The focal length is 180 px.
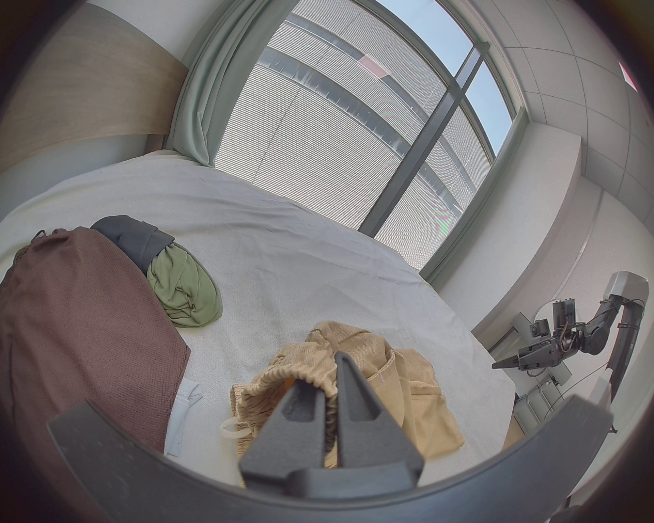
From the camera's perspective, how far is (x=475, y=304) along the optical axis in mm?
1474

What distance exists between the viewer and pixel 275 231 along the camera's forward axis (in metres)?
0.58

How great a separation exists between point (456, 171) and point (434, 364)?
183.0 centimetres

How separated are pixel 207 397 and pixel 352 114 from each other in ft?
4.87

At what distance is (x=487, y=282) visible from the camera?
1413 mm

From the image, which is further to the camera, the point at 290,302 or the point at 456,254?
the point at 456,254

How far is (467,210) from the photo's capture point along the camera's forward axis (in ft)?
5.06

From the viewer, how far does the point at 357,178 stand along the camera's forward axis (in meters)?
1.30

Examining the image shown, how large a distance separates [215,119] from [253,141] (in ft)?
0.88

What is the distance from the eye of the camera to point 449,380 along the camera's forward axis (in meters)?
0.37

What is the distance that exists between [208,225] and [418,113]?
1.71m

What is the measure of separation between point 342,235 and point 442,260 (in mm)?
1439

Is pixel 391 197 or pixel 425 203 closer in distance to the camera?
pixel 391 197

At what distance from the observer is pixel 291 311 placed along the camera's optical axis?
0.33 metres

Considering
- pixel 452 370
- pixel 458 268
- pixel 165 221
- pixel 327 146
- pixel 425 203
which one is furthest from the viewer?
pixel 458 268

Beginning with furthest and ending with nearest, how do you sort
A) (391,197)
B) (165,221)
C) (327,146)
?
(391,197) → (327,146) → (165,221)

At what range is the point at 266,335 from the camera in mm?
257

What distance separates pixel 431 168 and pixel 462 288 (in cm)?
128.5

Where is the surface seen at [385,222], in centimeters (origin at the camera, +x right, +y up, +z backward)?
(51.6, 34.6, -147.9)

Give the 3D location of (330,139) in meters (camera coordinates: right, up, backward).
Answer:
(0.027, 0.835, -1.054)

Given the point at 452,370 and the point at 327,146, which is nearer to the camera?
the point at 452,370

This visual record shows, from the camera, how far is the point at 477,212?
1.52m

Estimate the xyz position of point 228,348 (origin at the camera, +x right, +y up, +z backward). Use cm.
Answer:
(-13.4, -11.7, -20.6)
